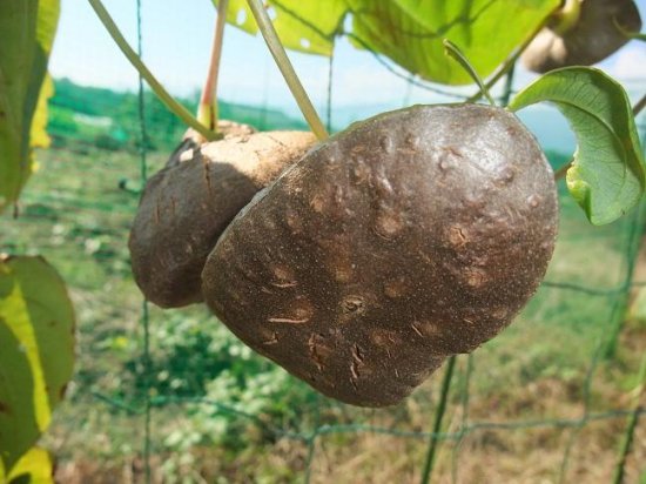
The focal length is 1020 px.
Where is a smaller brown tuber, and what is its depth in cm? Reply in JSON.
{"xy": [202, 207], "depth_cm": 33.2}
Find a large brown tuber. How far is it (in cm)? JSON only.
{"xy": [389, 249], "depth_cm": 28.0}
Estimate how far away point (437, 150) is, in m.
0.275
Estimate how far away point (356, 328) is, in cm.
29.7
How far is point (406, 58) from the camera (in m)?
0.402
